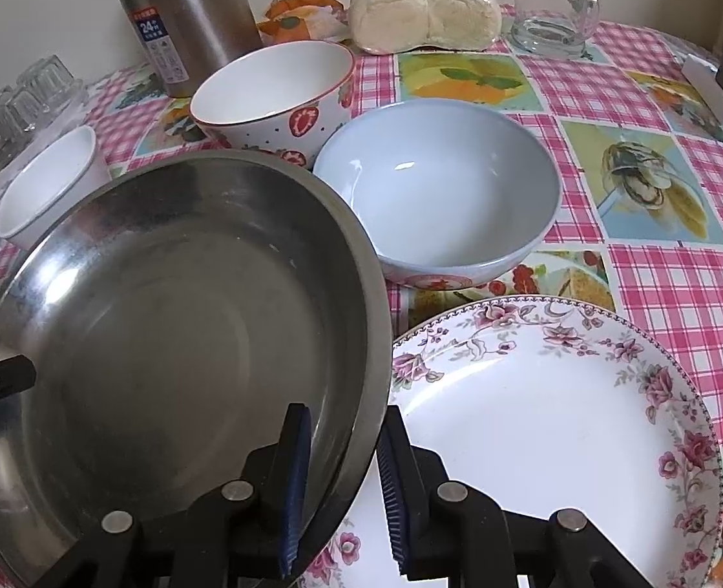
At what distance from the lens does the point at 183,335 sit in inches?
6.94

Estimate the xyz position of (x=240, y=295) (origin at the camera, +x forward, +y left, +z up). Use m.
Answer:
(0.180, 0.057, -0.001)

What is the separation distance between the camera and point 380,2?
0.29 m

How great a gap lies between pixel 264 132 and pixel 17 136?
0.51 metres

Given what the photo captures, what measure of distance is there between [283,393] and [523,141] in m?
0.17

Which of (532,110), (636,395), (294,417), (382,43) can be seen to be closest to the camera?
(294,417)

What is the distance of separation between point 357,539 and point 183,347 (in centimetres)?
11.6

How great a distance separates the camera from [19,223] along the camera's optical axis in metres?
0.24

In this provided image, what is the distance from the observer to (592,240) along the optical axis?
0.20m

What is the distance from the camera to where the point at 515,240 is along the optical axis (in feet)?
0.56

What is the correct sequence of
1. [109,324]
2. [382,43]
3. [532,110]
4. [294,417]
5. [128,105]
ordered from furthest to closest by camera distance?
[128,105] → [382,43] → [532,110] → [109,324] → [294,417]

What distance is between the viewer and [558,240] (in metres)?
0.21

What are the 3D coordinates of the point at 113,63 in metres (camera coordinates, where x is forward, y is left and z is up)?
(0.490, 0.408, 0.397)

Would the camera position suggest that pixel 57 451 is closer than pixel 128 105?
Yes

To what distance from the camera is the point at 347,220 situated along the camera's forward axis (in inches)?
6.00

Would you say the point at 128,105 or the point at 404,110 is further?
the point at 128,105

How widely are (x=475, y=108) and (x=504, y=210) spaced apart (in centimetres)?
5.8

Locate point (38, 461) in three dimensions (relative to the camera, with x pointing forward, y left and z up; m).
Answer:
(0.141, 0.165, -0.085)

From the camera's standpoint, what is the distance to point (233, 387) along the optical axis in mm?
160

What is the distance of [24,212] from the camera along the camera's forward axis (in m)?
0.25

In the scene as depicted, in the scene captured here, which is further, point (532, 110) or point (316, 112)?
point (532, 110)

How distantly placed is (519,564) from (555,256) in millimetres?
176

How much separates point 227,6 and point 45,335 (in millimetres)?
348
